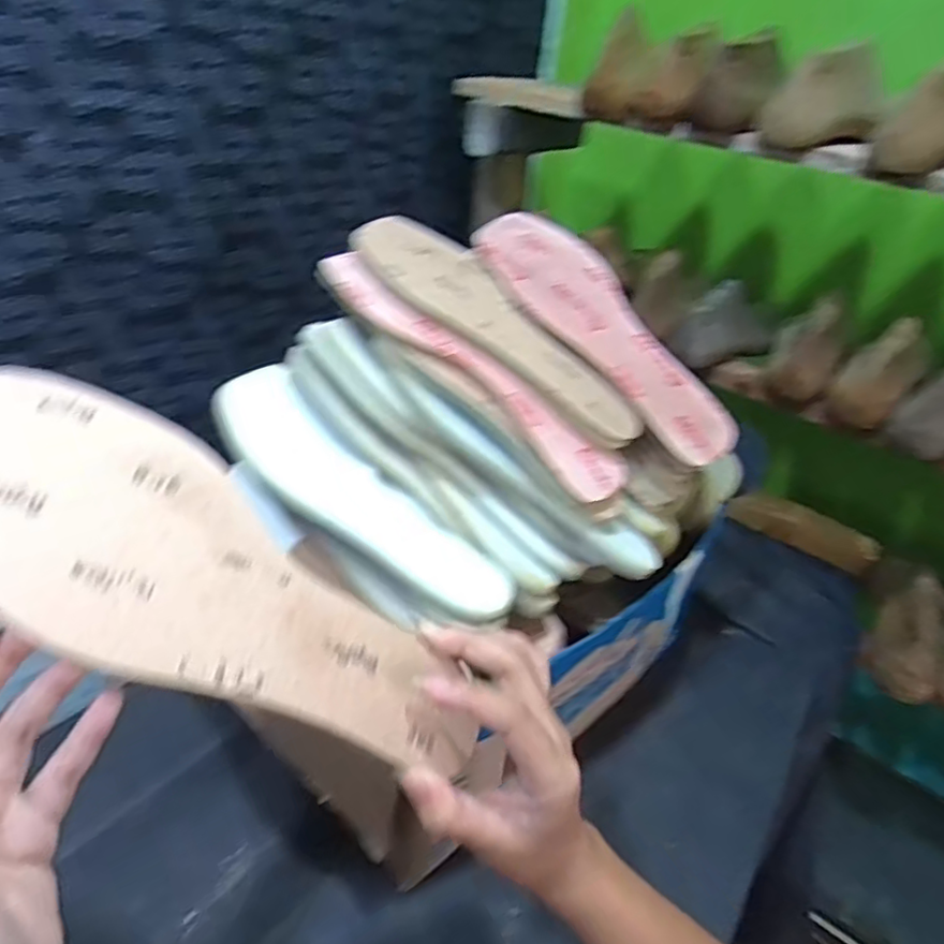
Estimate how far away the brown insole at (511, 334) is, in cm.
47.5
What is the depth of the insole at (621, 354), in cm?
50.4
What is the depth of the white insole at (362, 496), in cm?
44.0
